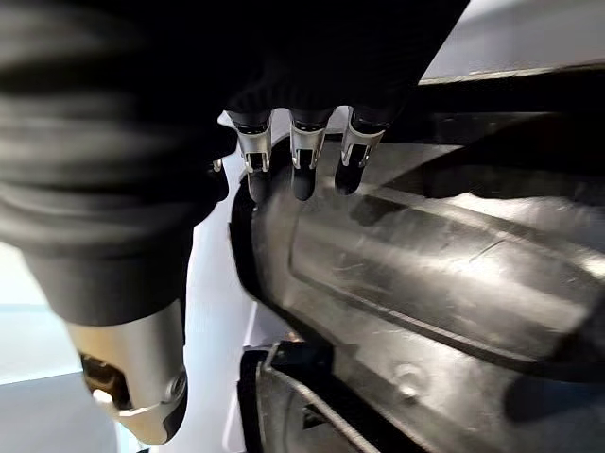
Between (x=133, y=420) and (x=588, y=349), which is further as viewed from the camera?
(x=588, y=349)

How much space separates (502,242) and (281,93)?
12.6 centimetres

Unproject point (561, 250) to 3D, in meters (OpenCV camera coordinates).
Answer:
(0.114, 0.004, 0.125)

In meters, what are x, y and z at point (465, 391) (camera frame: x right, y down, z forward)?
(0.086, 0.073, 0.145)

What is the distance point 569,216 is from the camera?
12.4cm

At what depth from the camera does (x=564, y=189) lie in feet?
0.413

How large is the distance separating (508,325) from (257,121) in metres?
0.146

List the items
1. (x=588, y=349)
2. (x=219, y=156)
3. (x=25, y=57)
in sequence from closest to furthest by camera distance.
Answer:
(x=25, y=57) → (x=219, y=156) → (x=588, y=349)

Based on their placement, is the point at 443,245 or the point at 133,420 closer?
the point at 133,420

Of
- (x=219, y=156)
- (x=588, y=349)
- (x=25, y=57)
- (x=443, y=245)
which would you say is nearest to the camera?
(x=25, y=57)

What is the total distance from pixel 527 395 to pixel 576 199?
8.6cm

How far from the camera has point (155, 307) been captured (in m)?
0.069

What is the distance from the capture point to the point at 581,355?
0.384ft

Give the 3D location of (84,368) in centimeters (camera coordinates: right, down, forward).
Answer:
(-5.0, 3.2, 7.4)

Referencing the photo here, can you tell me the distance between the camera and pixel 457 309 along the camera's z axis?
0.497ft

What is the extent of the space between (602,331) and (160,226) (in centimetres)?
16.0

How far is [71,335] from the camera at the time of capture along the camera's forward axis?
0.226 feet

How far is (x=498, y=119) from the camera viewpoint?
14.3cm

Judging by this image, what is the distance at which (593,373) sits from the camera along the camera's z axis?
0.375ft

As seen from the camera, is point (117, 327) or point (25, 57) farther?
point (117, 327)

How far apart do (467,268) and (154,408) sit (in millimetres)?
147

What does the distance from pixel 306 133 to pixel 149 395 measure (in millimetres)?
121

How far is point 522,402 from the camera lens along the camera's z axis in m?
0.129
